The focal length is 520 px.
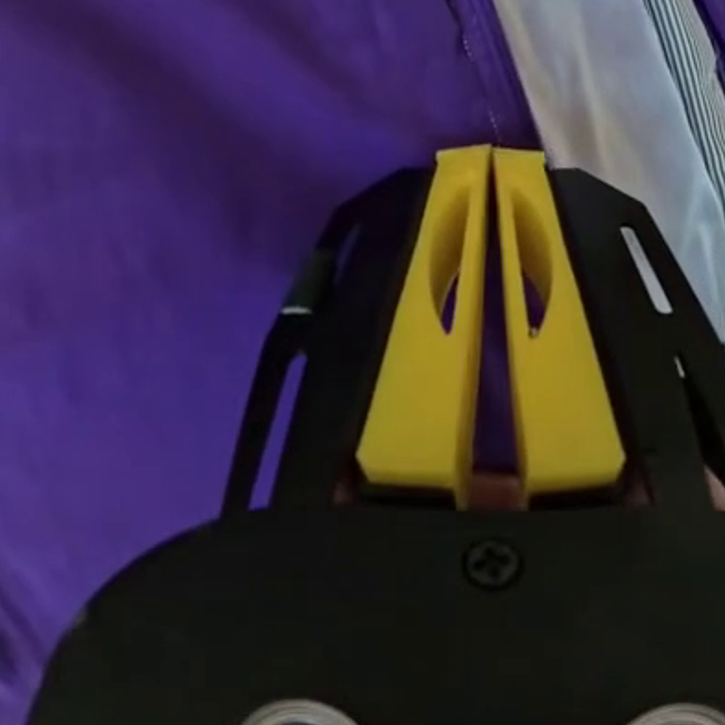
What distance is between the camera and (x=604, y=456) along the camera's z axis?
0.220 ft

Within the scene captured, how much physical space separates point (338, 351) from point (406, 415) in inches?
0.61

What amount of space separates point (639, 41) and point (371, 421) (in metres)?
0.215

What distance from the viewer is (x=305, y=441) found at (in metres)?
0.077

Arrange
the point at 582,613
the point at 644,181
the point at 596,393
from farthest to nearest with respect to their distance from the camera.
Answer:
the point at 644,181 → the point at 596,393 → the point at 582,613

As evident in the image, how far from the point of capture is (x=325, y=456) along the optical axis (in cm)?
7.5

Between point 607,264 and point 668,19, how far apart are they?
225 millimetres

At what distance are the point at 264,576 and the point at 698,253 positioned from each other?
24.2 centimetres

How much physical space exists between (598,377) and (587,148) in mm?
139

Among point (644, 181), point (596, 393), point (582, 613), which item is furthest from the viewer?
point (644, 181)

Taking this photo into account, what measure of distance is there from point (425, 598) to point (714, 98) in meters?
0.292

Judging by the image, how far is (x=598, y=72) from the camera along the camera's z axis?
0.173 meters

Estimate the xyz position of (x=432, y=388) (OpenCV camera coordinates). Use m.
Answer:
(0.010, 0.004, 0.079)

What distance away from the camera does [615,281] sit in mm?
81

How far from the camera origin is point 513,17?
0.155m

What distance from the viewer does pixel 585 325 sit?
7.8 centimetres

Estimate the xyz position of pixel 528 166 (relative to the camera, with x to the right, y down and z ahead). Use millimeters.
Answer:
(36, -42, 104)

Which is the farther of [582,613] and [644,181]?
[644,181]

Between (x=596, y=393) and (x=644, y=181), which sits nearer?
(x=596, y=393)

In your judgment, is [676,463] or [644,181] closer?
[676,463]

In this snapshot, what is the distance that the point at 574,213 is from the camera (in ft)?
0.302

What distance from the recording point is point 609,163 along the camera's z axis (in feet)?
0.583

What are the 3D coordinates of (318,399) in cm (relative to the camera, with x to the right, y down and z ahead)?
(-0.7, 0.6, 8.0)
